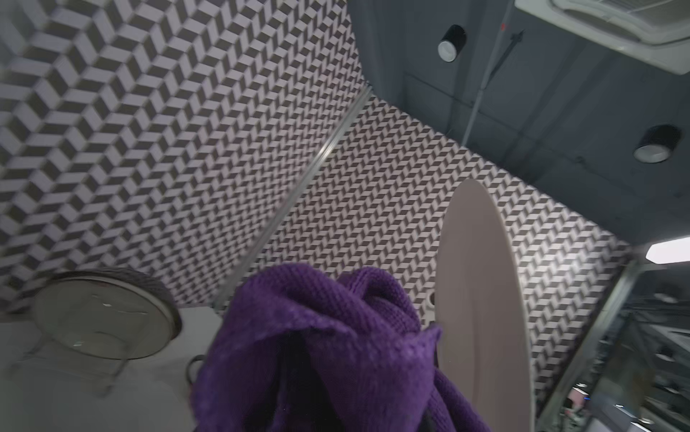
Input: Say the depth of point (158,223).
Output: 564 mm.
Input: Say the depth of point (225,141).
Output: 596 mm.
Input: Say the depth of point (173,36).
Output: 410 mm.
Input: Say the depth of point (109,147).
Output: 421 mm.
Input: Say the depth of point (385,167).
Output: 881 mm.
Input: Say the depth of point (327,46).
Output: 699 mm.
